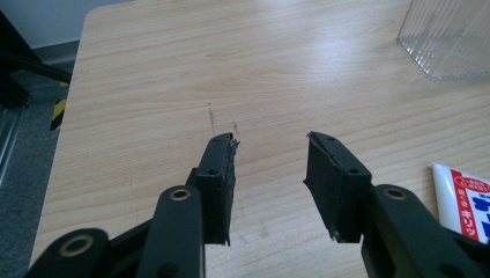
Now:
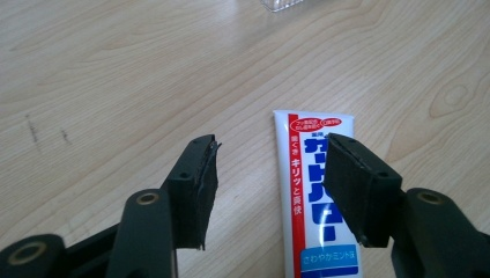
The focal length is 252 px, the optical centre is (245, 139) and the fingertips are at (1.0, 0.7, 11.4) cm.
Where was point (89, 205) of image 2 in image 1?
[246, 188]
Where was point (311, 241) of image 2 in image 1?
out of view
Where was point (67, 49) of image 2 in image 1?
[247, 64]
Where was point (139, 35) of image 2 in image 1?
[305, 68]
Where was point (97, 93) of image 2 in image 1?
[266, 102]
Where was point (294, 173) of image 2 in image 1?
[465, 223]
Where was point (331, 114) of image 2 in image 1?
out of view
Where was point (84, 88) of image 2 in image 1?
[256, 96]
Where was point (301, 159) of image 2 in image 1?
[472, 212]
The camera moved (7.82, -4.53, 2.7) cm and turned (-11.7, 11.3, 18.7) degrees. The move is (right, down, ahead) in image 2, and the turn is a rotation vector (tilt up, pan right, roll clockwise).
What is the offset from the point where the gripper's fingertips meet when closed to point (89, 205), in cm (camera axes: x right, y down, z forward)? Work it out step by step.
Same point in image 1: (246, 188)
Lens distortion: small
Corrected for the turn = (246, 188) rotated by (11.7, -11.3, -18.7) degrees = (204, 142)
Disparity in x = 204 - 89 = 115 px
Pixels from centre = 204 - 245 = -41 px
Depth = (focal length * move right - pixels from centre * move ahead) / disparity = (252 * 7.82 - (-41) * 2.7) / 115 = (1970.64 - (-110.7)) / 115 = 2081.34 / 115 = 18.1 cm
Right of the camera = (x - centre x) * depth / focal length = (89 - 245) * 18.1 / 252 = -11.2 cm
Down from the camera = (y - centre y) * depth / focal length = (205 - 139) * 18.1 / 252 = 4.7 cm
Offset = (right, down, depth) - fingertips = (-11.2, 4.7, 18.1) - (1.0, 0.7, 11.4) = (-12.2, 4.0, 6.7) cm
If I closed now, would that point be between the fingertips? no
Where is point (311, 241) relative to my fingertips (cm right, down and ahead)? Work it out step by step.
Same point in image 1: out of view, so can't triangulate
Depth by eye: about 13.4 cm
Right of the camera = (x - centre x) * depth / focal length = (311 - 245) * 13.4 / 252 = 3.5 cm
Down from the camera = (y - centre y) * depth / focal length = (241 - 139) * 13.4 / 252 = 5.4 cm
Offset = (right, down, depth) - fingertips = (3.5, 5.4, 13.4) - (1.0, 0.7, 11.4) = (2.5, 4.7, 2.0) cm
If I closed now, would that point be between the fingertips? no
